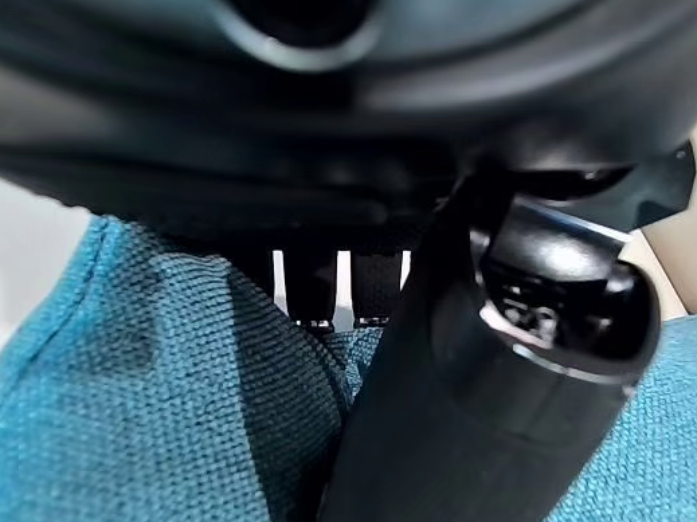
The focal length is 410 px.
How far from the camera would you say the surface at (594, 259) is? 59 mm
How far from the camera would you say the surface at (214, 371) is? 75 mm
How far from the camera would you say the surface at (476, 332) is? 53 mm
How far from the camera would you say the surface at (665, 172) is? 59 mm
